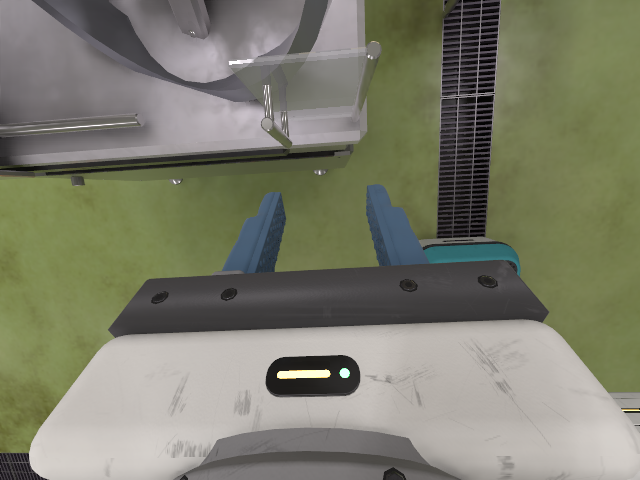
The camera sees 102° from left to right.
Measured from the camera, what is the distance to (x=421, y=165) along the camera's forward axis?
124.2 centimetres

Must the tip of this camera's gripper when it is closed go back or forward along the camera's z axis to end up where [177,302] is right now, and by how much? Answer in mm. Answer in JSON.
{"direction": "back", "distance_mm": 89}

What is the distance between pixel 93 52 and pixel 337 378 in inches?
22.10

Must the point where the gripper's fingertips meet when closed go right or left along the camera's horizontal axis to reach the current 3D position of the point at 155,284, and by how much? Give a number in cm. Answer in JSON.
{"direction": "left", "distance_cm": 5.4}

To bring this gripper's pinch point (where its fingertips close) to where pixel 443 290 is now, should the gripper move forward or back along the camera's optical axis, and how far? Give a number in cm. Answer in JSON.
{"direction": "back", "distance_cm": 9.4}

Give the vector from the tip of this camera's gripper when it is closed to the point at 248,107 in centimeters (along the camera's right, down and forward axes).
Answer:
(-10.9, -17.3, 22.2)

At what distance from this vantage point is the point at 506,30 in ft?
3.66

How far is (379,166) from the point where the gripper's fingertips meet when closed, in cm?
117.7

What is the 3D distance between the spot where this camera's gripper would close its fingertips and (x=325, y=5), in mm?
200

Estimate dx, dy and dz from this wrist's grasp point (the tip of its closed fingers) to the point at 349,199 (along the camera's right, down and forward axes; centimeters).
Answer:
(14.4, -17.9, 113.1)

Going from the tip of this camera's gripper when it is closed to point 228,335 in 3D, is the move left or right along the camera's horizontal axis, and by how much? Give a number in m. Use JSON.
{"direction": "left", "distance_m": 0.025}

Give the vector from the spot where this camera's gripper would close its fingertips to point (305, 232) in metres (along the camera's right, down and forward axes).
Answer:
(-0.078, -0.015, 1.177)

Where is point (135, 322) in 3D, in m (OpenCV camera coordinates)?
(-0.049, 0.022, 0.069)

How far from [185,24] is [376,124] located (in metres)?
1.00

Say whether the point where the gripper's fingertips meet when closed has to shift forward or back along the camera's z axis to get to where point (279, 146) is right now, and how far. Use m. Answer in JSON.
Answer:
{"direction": "forward", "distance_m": 0.246}

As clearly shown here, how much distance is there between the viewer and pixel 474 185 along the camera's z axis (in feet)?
4.09

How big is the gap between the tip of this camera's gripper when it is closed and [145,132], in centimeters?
38.9

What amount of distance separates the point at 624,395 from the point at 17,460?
3163 millimetres

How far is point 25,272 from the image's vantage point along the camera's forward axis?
1477 mm

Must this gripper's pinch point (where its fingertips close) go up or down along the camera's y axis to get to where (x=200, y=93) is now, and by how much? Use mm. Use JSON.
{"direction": "up", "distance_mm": 194}
